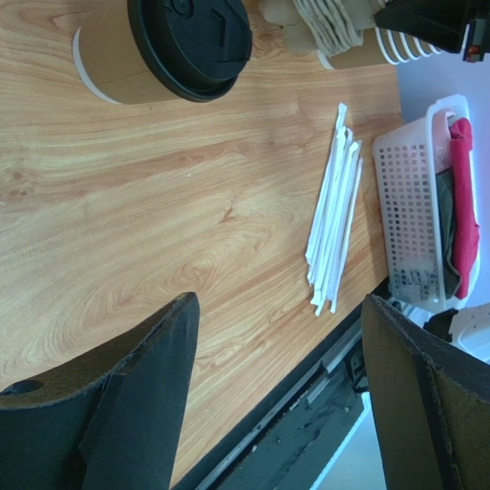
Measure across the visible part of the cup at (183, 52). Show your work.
Real size ≈ 12.4 cm
Edge pixels: (73, 52), (250, 52)
Size in pixels = 250 - 73 = 177 px
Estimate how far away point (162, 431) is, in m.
0.105
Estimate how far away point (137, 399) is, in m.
0.087
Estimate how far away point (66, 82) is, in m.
0.305
